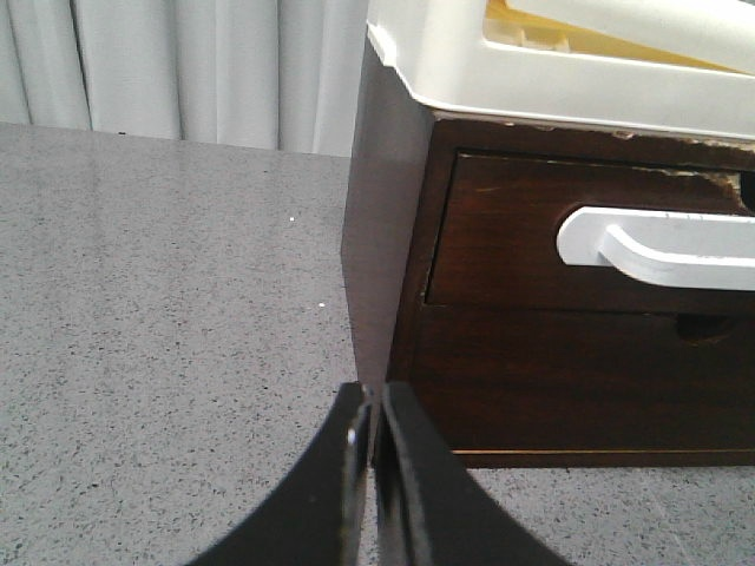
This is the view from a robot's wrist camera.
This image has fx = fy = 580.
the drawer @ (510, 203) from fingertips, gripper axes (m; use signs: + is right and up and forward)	(0.062, 0.003, 0.157)
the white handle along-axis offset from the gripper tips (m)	0.157
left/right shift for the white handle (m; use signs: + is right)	0.131
